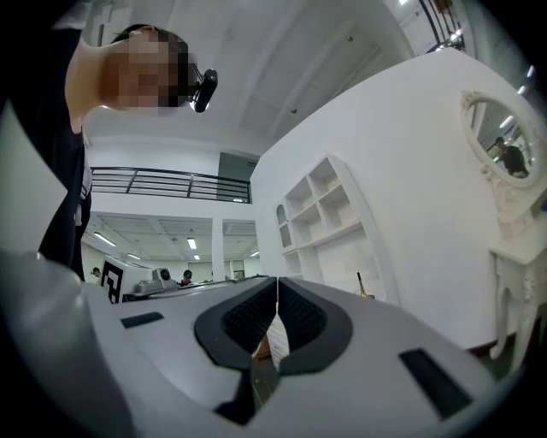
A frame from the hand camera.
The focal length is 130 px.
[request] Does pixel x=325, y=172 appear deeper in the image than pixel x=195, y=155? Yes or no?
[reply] no
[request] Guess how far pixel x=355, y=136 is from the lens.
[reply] 98 centimetres
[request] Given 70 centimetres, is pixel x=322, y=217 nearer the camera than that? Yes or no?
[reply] no
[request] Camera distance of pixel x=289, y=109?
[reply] 378 centimetres
